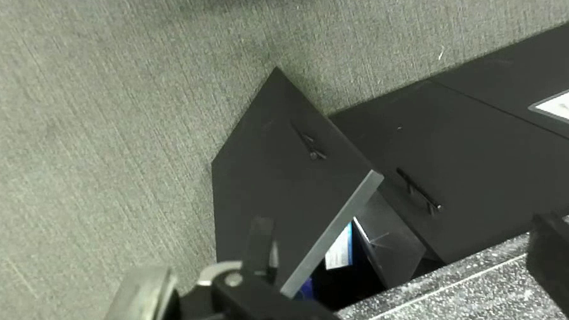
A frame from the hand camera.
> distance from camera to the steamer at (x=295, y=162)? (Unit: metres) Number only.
can't see any steamer
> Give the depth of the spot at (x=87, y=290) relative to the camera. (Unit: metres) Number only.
1.40
